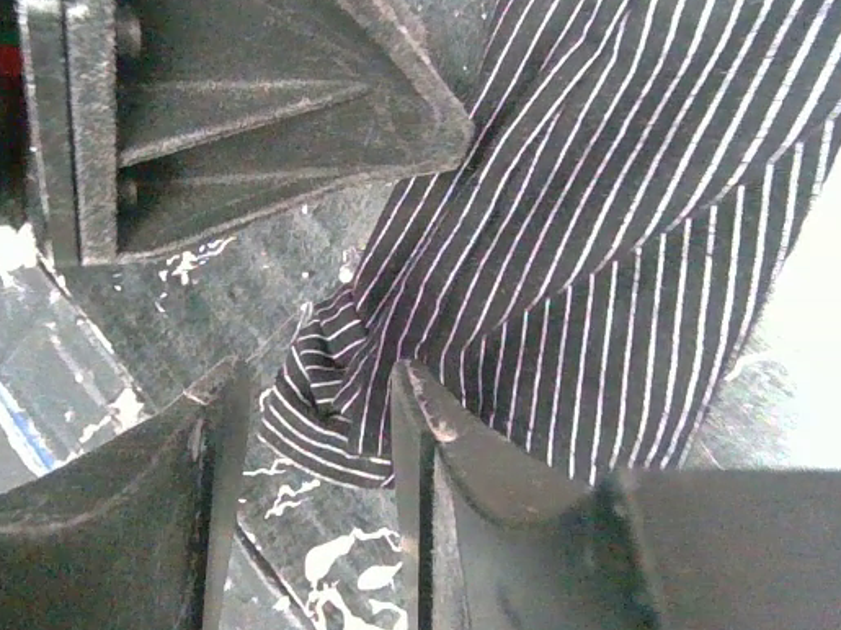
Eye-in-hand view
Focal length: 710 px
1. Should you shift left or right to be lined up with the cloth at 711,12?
Right
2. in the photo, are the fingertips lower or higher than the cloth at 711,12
Lower
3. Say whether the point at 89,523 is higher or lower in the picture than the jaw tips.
Lower
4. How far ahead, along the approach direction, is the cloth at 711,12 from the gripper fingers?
Roughly 1.9 in
